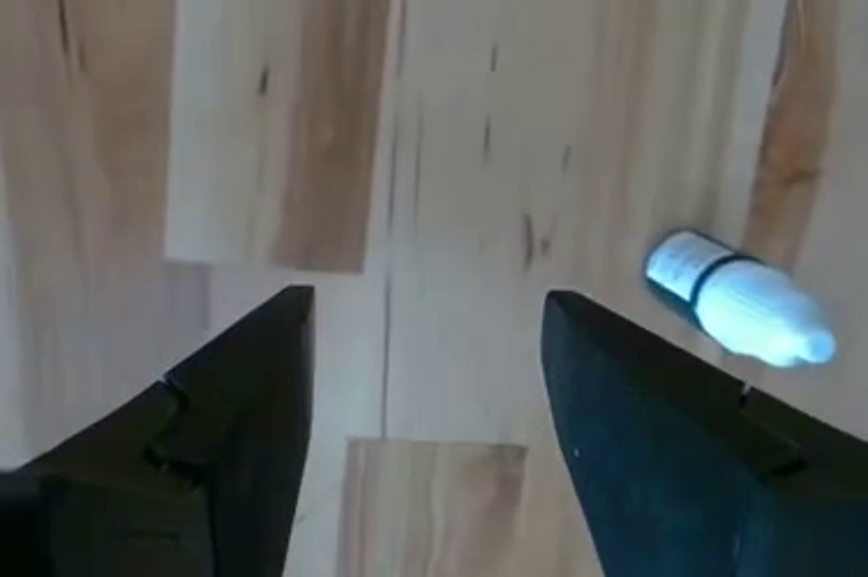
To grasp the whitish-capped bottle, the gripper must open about 1.8 cm.
